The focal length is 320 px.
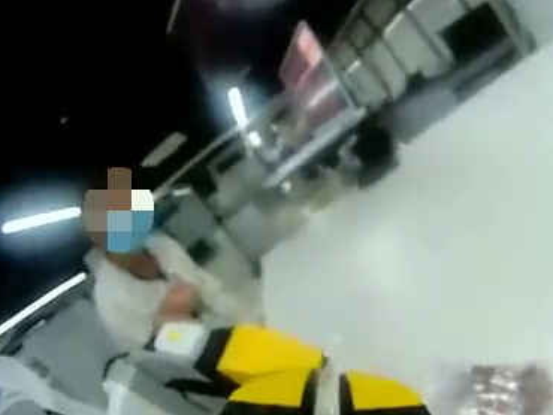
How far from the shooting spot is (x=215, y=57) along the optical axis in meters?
0.863

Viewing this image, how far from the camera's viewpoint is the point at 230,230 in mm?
3862

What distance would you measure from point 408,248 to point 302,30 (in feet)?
1.880

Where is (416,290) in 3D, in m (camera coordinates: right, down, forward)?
(0.119, 0.071, 0.248)

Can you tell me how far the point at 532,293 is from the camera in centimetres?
14.6

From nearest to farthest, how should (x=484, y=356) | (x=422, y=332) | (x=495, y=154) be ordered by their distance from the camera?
(x=484, y=356), (x=422, y=332), (x=495, y=154)

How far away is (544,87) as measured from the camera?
1.405ft

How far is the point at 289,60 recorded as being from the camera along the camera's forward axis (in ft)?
2.677

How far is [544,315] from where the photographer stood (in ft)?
0.411

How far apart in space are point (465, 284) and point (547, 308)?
80 millimetres

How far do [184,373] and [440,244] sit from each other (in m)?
0.258

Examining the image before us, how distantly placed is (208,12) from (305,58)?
12.84 inches

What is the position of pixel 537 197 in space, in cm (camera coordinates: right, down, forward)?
(23.4, -1.3, 21.7)

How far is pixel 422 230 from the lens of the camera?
33.6 cm

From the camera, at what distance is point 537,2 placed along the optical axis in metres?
1.661

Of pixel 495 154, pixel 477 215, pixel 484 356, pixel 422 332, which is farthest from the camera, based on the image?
pixel 495 154

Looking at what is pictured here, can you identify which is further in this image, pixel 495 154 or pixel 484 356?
pixel 495 154

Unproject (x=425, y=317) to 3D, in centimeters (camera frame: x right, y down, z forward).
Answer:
(11.1, 8.3, 21.0)

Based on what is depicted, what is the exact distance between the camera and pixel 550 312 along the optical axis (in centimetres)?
12.3

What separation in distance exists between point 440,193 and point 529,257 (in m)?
0.228

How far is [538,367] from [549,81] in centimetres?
64.6

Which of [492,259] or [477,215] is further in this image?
[477,215]
